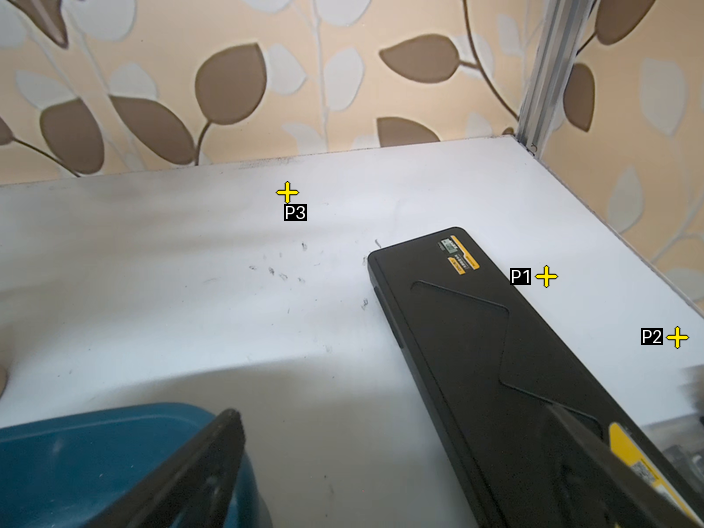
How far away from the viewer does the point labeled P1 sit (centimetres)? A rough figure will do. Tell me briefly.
About 24 centimetres from the camera.
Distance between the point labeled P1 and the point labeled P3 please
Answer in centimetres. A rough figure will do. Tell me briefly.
~29 centimetres
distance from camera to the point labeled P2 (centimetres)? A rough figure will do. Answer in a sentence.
It's about 19 centimetres away.
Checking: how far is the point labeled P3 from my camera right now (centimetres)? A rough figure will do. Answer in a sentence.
I'd estimate 37 centimetres.
